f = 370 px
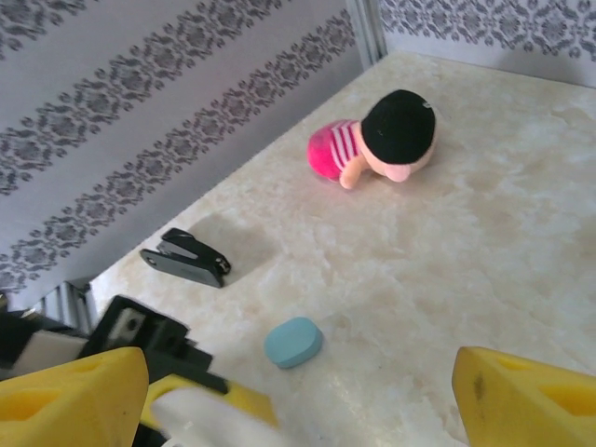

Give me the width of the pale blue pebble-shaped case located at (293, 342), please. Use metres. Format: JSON {"result_m": 0.06}
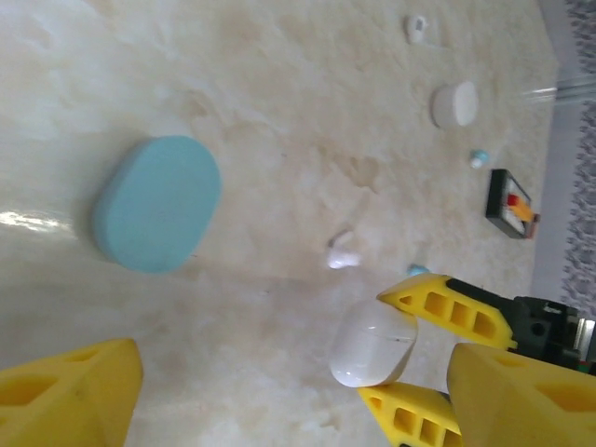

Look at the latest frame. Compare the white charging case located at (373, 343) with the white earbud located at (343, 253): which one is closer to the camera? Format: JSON {"result": "white charging case"}
